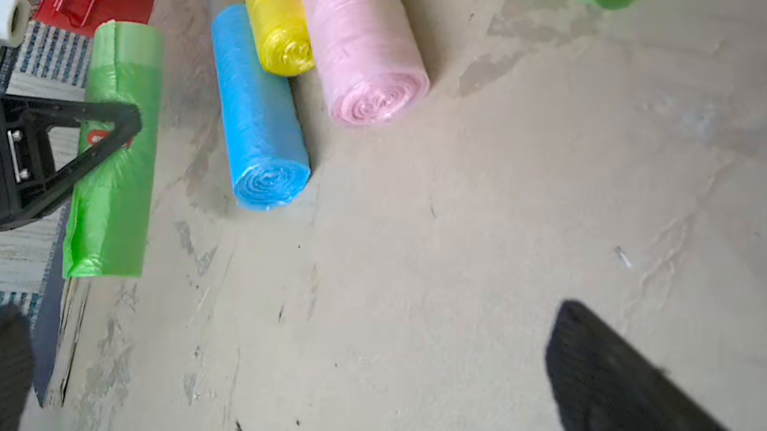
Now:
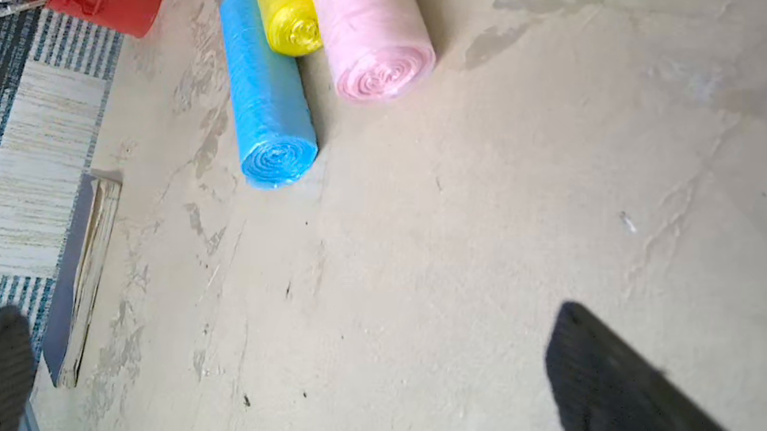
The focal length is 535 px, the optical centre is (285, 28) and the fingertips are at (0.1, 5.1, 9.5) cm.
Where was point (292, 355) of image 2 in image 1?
[285, 381]
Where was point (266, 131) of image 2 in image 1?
[259, 155]
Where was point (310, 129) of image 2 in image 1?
[303, 151]
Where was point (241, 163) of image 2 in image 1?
[233, 185]
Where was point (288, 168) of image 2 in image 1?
[280, 190]
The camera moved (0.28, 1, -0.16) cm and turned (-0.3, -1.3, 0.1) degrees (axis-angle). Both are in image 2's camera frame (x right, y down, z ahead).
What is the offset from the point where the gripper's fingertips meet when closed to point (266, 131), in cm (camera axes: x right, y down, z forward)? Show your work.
In image 1: (259, 155)
Lens distortion: small, but non-square pixels can throw off triangulation
Estimated depth ≈ 30.6 cm
Right of the camera ≈ -1.1 cm
Down from the camera ≈ 5.5 cm
From the fingertips = (right, down, depth) − fingertips = (-1.1, 5.5, 30.6) − (0.1, 5.1, 9.5) = (-1.2, 0.4, 21.1) cm
Would the fingertips close on that exact spot? no
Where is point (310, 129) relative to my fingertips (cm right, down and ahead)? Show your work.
In image 1: (303, 151)
Lens distortion: small, but non-square pixels can throw off triangulation
Estimated depth ≈ 32.1 cm
Right of the camera ≈ 1.5 cm
Down from the camera ≈ 5.6 cm
From the fingertips = (right, down, depth) − fingertips = (1.5, 5.6, 32.1) − (0.1, 5.1, 9.5) = (1.4, 0.5, 22.6) cm
Would the fingertips close on that exact spot? no
